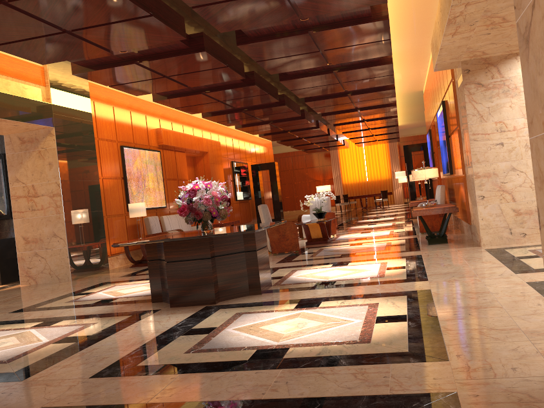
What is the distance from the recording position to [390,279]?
6.36 meters

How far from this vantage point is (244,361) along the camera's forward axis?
3742 mm

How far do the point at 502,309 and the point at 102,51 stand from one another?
6.02m

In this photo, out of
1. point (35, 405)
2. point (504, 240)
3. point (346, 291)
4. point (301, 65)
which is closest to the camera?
point (35, 405)

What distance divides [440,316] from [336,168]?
29.0 m

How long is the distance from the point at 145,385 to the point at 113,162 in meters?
9.29

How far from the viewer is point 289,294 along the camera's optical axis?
6163mm

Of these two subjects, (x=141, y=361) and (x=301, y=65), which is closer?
(x=141, y=361)

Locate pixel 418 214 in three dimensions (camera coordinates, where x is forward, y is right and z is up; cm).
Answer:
(919, 237, -18)

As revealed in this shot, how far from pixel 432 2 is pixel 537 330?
25.5ft

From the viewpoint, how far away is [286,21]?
760cm

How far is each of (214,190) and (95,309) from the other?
6.38ft

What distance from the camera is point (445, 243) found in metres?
9.28

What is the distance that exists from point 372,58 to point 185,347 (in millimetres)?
7510

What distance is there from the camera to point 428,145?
17.9 m

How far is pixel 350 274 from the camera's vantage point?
23.3 feet

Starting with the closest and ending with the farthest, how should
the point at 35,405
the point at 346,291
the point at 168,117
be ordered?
the point at 35,405
the point at 346,291
the point at 168,117

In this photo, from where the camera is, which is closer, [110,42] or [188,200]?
[188,200]

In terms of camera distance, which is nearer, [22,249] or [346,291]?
[346,291]

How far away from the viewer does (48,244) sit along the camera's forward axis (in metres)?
10.3

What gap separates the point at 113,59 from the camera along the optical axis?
8.54 m

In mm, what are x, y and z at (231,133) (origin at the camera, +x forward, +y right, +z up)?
(21130, -1489, 2625)

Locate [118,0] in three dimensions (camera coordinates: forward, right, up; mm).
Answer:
(5981, -1603, 2127)
